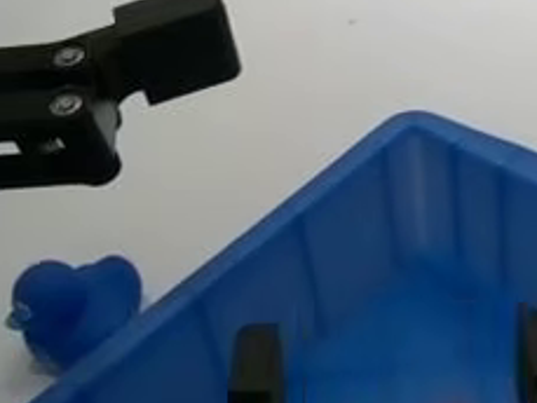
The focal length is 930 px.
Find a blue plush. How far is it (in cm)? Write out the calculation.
Pixel: (69, 308)
Opposite edges: (24, 337), (125, 258)
Apparent size = √((125 − 24)² + (337 − 258)²) = 128 px
Real size ≈ 4.9 cm
Depth = focal length × real size ÷ apparent size = 930 × 4.9 ÷ 128 = 35.6 cm
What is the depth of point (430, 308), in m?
0.373
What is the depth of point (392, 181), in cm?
36.5
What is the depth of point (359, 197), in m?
0.352
